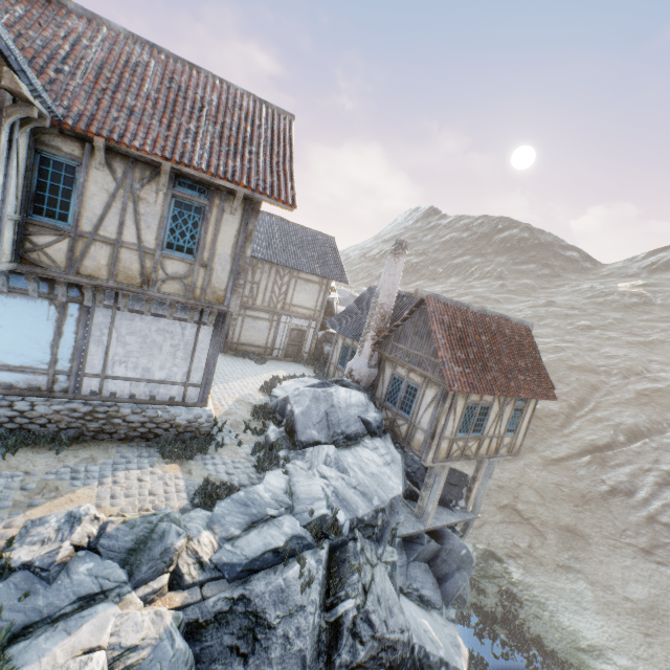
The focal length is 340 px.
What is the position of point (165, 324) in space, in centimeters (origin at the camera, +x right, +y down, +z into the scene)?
(-446, -29, 884)

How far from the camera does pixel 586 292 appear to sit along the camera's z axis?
250 feet

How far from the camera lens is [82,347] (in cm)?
814

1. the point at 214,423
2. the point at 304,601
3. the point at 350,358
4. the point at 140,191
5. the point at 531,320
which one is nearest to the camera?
the point at 304,601

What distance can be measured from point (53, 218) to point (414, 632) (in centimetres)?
1380

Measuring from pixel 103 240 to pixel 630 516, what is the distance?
120 ft

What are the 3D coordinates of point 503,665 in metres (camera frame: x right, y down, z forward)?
(8.01, 15.74, 15.96)

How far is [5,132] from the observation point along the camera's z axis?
18.5ft

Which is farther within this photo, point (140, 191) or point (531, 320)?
point (531, 320)

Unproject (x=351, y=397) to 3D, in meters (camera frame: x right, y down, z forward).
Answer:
(0.64, 2.48, 13.31)

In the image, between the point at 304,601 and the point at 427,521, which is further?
the point at 427,521

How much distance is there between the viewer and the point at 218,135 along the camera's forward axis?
27.4 feet

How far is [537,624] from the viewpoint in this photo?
60.1 ft

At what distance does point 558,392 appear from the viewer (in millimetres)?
40438

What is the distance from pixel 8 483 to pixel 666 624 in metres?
31.0

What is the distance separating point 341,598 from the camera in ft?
21.5

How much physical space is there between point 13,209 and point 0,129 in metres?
1.43

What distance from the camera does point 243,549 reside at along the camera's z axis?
245 inches

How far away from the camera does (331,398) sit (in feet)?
41.2

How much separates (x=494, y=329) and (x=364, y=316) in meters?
6.67

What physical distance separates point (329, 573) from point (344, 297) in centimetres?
4173

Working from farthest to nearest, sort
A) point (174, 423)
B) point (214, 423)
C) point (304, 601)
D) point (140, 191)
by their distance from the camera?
point (214, 423), point (174, 423), point (140, 191), point (304, 601)

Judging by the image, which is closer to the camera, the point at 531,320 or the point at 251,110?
the point at 251,110
